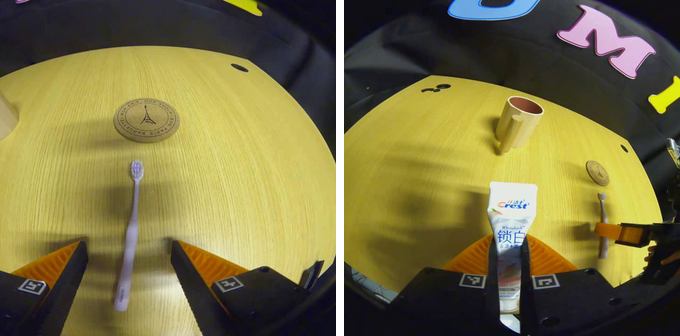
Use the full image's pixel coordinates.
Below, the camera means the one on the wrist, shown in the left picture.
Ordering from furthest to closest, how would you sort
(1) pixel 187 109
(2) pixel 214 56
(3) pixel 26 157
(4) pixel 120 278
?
(2) pixel 214 56 > (1) pixel 187 109 > (3) pixel 26 157 > (4) pixel 120 278

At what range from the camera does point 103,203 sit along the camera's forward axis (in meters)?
0.161

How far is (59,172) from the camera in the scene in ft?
0.555

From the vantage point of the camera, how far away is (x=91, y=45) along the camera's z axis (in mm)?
362

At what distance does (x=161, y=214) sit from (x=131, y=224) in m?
0.033

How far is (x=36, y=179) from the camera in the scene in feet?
0.524

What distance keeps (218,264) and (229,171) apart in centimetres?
13.0

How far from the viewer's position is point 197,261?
111 millimetres

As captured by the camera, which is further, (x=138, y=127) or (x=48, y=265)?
(x=138, y=127)

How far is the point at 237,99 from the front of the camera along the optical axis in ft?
0.963

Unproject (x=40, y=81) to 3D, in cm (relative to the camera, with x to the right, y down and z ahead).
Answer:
(-28.7, -24.8, 27.2)

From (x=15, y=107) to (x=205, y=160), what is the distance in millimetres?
370

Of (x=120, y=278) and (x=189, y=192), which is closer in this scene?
(x=120, y=278)

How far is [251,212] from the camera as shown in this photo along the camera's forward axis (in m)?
0.183

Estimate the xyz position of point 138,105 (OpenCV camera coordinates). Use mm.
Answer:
(-40, -107, 236)

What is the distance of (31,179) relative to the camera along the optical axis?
0.158 meters

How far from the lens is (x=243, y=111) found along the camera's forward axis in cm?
27.7

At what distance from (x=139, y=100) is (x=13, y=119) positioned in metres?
0.221

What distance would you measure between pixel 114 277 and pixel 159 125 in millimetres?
210

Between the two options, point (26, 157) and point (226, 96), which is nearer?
point (26, 157)

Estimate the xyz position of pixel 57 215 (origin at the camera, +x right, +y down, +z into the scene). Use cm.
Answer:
(-11.3, 5.9, 14.5)

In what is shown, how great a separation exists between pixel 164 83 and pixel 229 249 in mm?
308

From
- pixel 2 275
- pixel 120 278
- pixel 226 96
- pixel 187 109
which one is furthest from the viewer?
pixel 226 96
